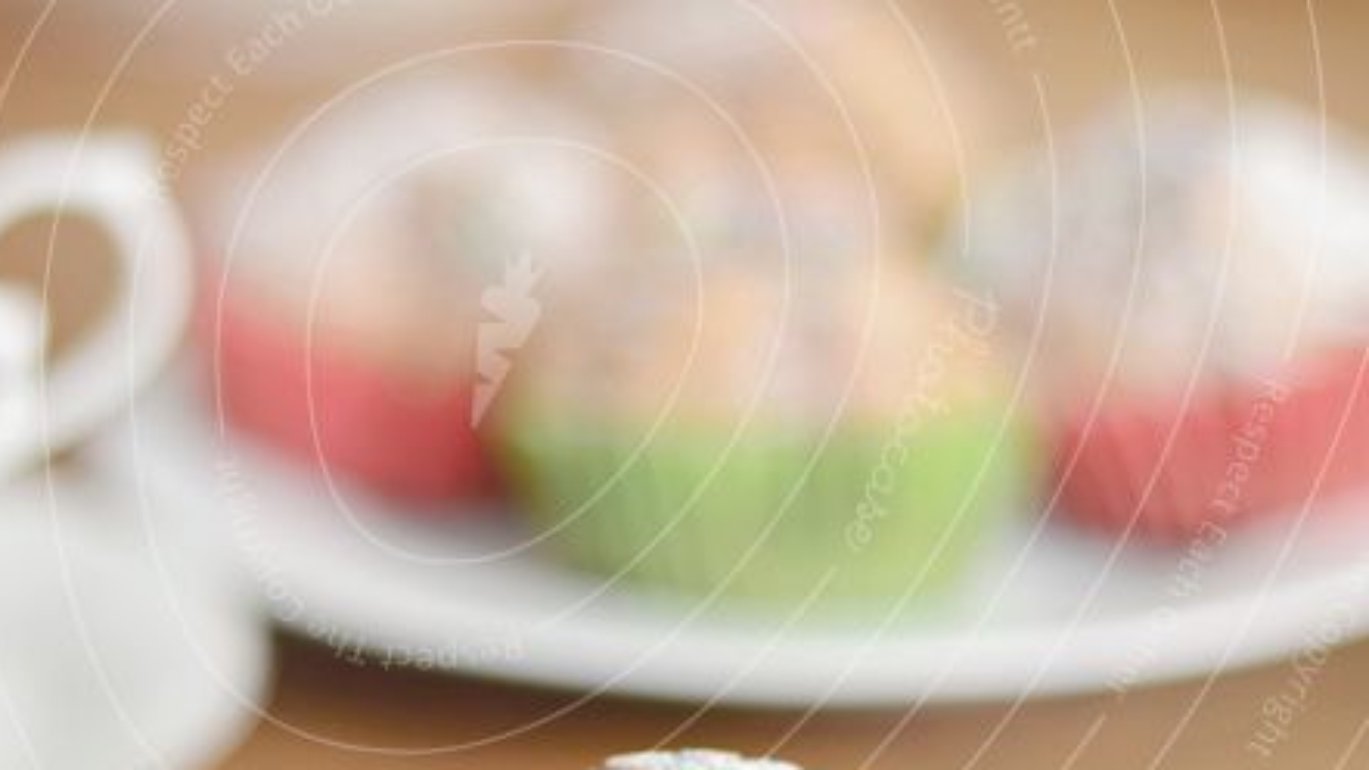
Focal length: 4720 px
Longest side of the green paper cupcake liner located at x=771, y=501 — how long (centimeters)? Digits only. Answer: 6.8
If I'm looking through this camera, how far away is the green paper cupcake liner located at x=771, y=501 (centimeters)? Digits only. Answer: 62.7
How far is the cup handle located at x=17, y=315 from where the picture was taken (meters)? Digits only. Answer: 0.610
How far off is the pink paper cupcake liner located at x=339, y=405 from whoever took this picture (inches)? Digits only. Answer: 25.7
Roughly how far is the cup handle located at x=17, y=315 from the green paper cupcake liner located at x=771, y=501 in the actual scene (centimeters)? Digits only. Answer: 10.3
